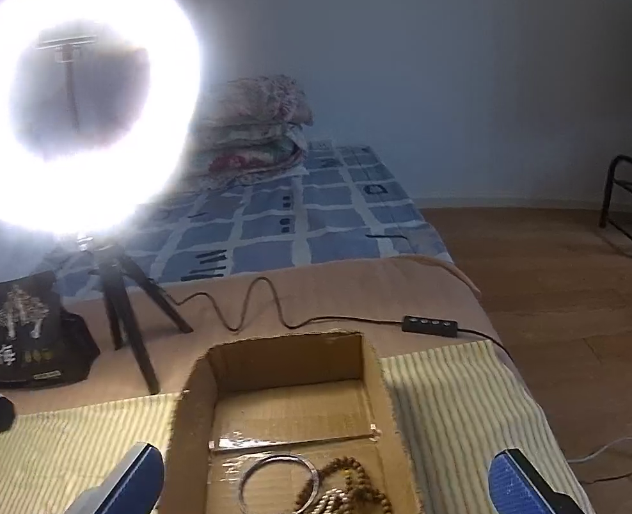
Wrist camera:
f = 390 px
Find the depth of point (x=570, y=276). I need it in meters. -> 1.176 m
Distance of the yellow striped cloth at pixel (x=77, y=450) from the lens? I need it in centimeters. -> 33.3 cm
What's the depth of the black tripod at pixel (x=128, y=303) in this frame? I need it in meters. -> 0.418 m
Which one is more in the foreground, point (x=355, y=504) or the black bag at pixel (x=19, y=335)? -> point (x=355, y=504)
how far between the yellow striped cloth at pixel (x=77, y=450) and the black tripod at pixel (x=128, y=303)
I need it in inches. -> 7.1 in
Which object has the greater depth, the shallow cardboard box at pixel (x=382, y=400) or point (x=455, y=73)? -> point (x=455, y=73)
